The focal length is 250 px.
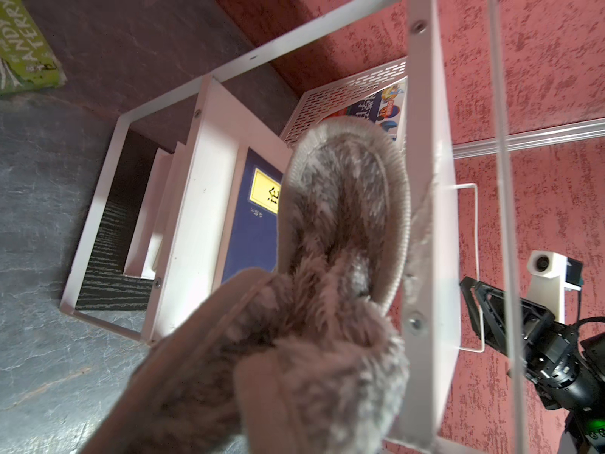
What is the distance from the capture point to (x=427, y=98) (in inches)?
4.36

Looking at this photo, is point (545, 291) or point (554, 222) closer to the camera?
point (545, 291)

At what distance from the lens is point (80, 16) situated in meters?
0.29

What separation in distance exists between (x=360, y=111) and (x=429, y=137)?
1.578ft

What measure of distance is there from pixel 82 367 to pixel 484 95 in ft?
2.84

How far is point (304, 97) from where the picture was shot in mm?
645

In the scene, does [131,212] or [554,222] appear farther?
[554,222]

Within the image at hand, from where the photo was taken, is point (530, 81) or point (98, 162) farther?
point (530, 81)

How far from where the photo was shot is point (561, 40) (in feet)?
1.45

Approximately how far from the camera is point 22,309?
0.829ft

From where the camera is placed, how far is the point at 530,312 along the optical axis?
286mm

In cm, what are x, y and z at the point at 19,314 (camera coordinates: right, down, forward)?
(-25.9, 7.6, 25.1)

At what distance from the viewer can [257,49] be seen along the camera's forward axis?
197mm

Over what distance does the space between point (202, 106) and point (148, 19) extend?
24.8 cm

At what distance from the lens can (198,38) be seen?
1.354 ft

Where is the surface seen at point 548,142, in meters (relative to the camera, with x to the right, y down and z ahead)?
(0.711, -0.229, 0.688)

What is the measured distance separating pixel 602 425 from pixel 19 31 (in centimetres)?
71.2

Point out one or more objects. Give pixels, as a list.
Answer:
- green book [4, 51]
- cloth [334, 236]
